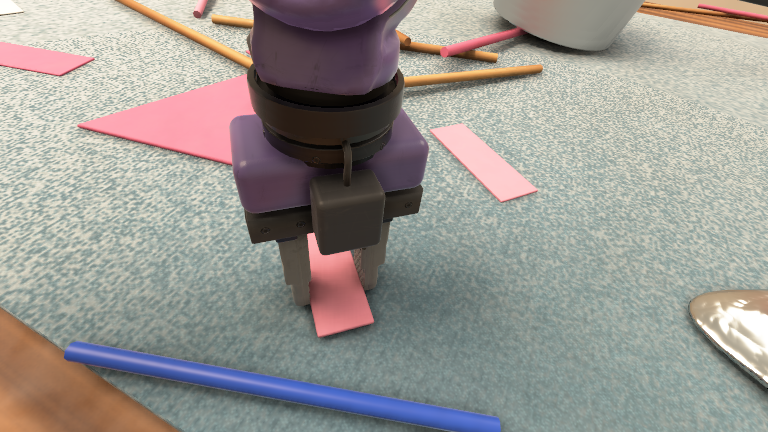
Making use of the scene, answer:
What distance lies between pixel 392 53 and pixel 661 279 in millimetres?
310

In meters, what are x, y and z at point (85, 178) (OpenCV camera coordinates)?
(-0.279, -0.035, 0.338)

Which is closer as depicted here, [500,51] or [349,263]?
[349,263]

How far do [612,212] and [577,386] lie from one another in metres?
0.202

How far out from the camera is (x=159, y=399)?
8.35 inches

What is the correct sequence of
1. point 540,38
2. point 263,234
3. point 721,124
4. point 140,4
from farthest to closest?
point 540,38 > point 140,4 > point 721,124 > point 263,234

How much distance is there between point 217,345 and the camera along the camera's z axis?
237 mm

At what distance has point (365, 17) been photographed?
0.122 metres

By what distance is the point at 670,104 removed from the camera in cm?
56.4

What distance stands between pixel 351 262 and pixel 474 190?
0.526ft

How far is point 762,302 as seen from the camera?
0.920ft

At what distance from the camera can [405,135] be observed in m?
0.183

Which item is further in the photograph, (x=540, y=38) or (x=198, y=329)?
(x=540, y=38)

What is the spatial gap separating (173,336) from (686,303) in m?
0.388

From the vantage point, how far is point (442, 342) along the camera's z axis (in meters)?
0.252

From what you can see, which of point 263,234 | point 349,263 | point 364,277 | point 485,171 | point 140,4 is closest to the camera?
point 263,234

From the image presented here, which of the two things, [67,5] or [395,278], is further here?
[67,5]

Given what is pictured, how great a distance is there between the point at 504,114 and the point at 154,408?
48.2 centimetres

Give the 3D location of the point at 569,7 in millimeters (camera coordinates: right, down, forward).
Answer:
(323, -363, 631)

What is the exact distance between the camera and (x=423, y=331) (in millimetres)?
257

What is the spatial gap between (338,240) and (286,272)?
0.071 metres

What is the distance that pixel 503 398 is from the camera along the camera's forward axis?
9.00 inches

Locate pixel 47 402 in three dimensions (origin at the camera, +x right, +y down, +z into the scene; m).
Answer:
(-0.204, 0.113, 0.219)
